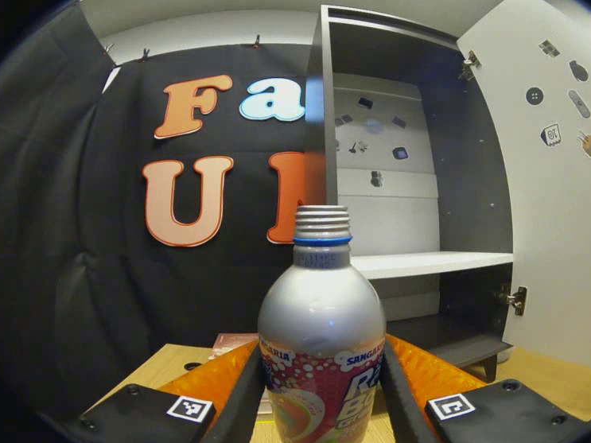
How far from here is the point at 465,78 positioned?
1.363 ft

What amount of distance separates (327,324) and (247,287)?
0.659 meters

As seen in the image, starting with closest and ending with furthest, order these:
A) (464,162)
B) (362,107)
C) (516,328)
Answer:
(516,328), (464,162), (362,107)

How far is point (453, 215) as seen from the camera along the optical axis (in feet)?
1.772

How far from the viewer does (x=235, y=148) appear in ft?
2.431

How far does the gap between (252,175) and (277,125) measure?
0.671 feet

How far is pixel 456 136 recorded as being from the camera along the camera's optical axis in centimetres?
50.5

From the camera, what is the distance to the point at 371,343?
0.095 meters

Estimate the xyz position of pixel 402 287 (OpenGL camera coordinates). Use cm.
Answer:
(26.3, -18.7, -56.9)

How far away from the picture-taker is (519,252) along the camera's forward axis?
1.046 ft

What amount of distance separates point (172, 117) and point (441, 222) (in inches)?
36.91

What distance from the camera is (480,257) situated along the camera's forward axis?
0.337 meters

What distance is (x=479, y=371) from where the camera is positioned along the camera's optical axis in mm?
390

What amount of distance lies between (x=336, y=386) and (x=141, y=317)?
87.6 cm

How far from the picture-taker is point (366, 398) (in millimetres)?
98

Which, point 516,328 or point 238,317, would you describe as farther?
point 238,317

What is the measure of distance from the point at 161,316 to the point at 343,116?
0.887 meters

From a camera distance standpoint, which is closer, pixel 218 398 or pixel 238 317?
pixel 218 398

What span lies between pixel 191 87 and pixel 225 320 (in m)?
0.923

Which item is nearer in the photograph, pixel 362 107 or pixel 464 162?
pixel 464 162

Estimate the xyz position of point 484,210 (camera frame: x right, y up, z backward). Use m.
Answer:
(0.399, 0.028, -0.433)

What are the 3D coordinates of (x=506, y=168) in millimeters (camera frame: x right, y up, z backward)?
(394, 117, -348)

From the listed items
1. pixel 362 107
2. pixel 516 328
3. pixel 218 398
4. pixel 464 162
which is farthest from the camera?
pixel 362 107
